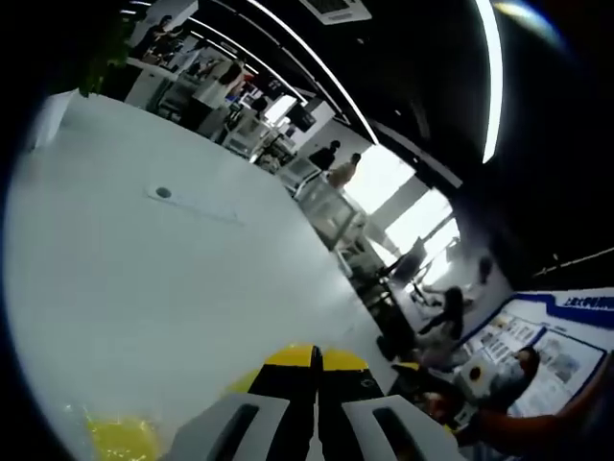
Input: Okay, the surface at (467, 201) versus the surface at (408, 303): which one's closer to the camera?
A: the surface at (467, 201)
B: the surface at (408, 303)
Output: A: the surface at (467, 201)
Input: If you measured straight from the surface at (408, 303) to the surface at (173, 185) with a ruler, what would you get?
A: 102.7 cm
B: 47.5 cm
Output: A: 102.7 cm
Input: Could you estimate how far the surface at (258, 106) is from the camera?
A: 54.2 cm
B: 212.9 cm
C: 85.5 cm
D: 134.9 cm
Output: B: 212.9 cm
Input: The surface at (173, 185) or the surface at (326, 280): which one is farther away from the camera?
A: the surface at (173, 185)
B: the surface at (326, 280)
Output: B: the surface at (326, 280)
Input: Give the depth of the surface at (403, 219) relative to the camera.
A: 443.2 cm
B: 799.6 cm
Output: A: 443.2 cm
Input: Judging from the image, how far is the surface at (326, 280) from the surface at (258, 106)?
A: 264.5 cm
B: 179.8 cm
Output: A: 264.5 cm
Input: Work out how far the surface at (223, 180) is from the camera's viewpoint.
A: 103.8 cm
B: 60.3 cm
Output: B: 60.3 cm
Input: Roughly how far is the surface at (403, 219) from the surface at (467, 201) in the actual scene?
A: 285.0 cm
B: 408.6 cm
Output: B: 408.6 cm
